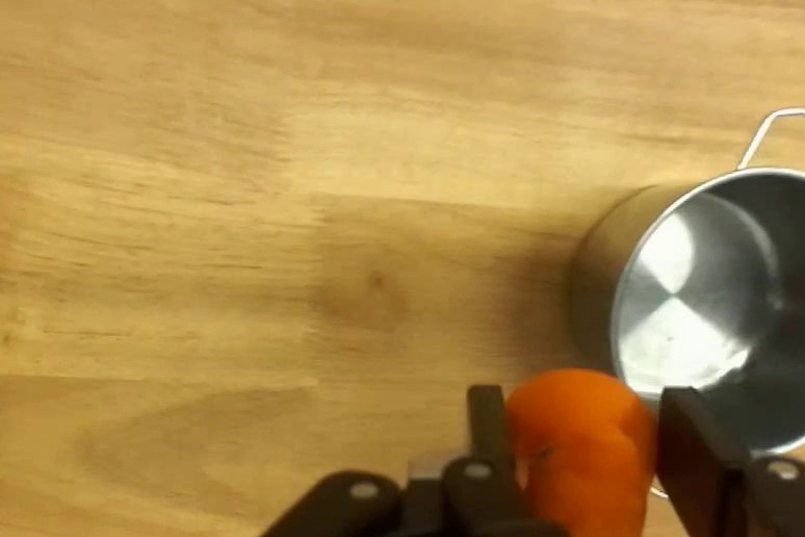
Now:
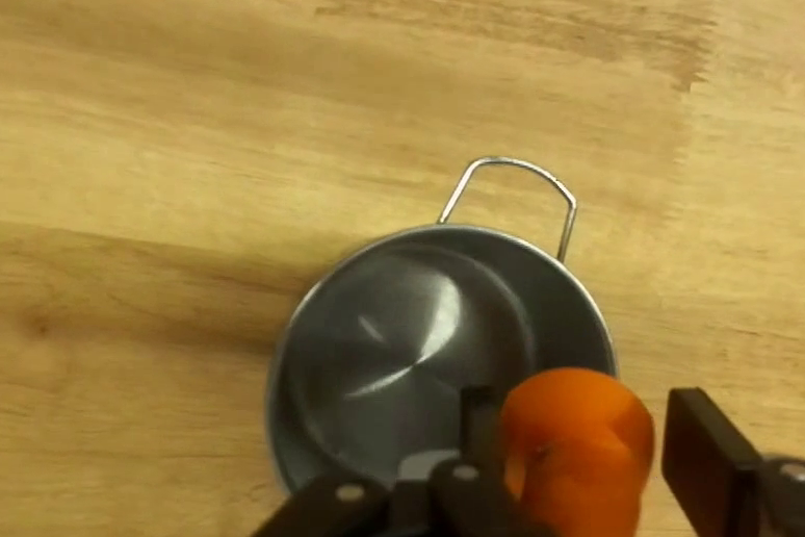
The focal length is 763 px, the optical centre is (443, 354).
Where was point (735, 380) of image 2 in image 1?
out of view
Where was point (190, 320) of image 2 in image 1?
[493, 267]
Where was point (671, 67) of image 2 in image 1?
out of view
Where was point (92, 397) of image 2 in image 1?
[416, 334]
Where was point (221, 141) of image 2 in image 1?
[516, 114]
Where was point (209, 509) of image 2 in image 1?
hidden
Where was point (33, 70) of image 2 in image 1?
[370, 67]
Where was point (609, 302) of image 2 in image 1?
out of view
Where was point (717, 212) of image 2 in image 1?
out of view
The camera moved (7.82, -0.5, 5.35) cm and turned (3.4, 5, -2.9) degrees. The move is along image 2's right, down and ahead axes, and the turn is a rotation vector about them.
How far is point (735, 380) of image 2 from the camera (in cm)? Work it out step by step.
Match in image 1: out of view, so can't triangulate
Depth by eye ≈ 29.3 cm
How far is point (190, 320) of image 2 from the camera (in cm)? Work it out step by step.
Match in image 1: (493, 267)
Lens distortion: small
Without the rotation = (493, 267) rotated by (-3.4, -5, 2.9) degrees = (429, 314)
Parallax in x = 429 − 190 = 239 px
Pixels from centre = 429 − 443 = -14 px
Depth = (focal length × move right − pixels from centre × move ahead) ÷ parallax = (763 × 7.82 − (-14) × 5.35) ÷ 239 = (5966.66 − (-74.9)) ÷ 239 = 6041.56 ÷ 239 = 25.3 cm
